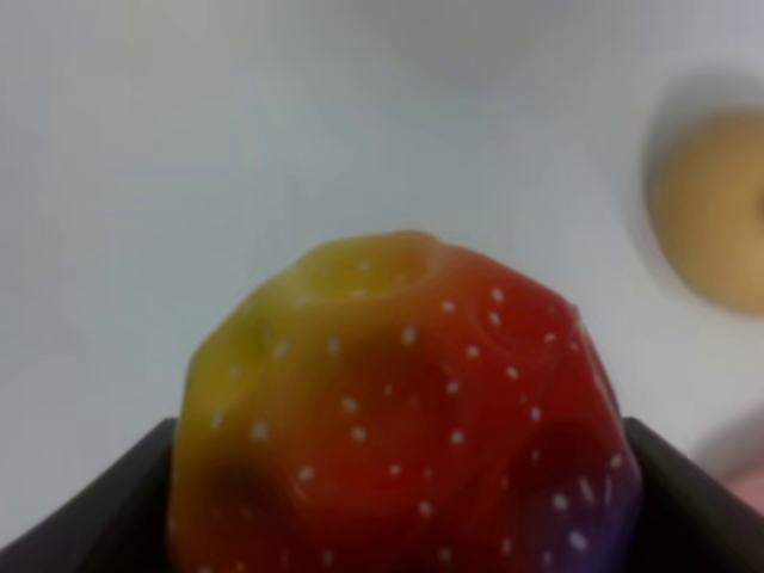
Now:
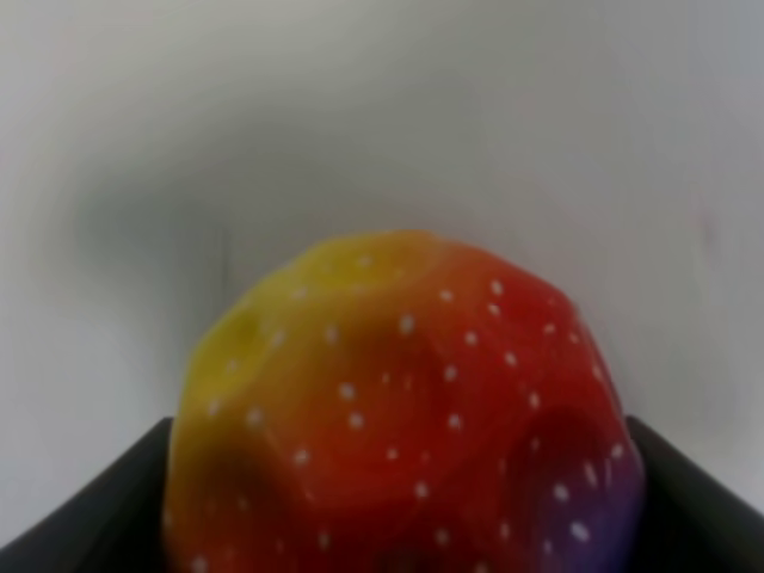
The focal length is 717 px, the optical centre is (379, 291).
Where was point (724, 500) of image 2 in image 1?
on the gripper
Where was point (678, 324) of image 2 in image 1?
[498, 219]
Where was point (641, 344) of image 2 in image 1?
[483, 229]
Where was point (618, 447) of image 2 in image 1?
on the gripper
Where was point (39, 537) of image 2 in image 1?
on the gripper
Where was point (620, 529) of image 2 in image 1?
on the gripper
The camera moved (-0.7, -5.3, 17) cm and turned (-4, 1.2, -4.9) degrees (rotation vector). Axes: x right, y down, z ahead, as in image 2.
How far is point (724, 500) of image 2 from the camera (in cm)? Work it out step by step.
Same point in image 1: it moves with the camera, so can't triangulate
Depth by eye ~ 9.1 cm
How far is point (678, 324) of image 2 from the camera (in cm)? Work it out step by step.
Same point in image 1: (498, 219)
Lens distortion: small
With the camera's turn undone = (498, 219) rotated by (4, -1.2, 4.9) degrees = (492, 178)
Parallax in x = 492 - 678 = -186 px
Pixels from centre = 492 - 379 = 113 px
Depth = (focal length * move right - pixels from centre * move ahead) / parallax = (717 * (-0.7) - 113 * 17) / (-186) = (-501.9 - 1921) / (-186) = -2422.9 / (-186) = 13.0 cm
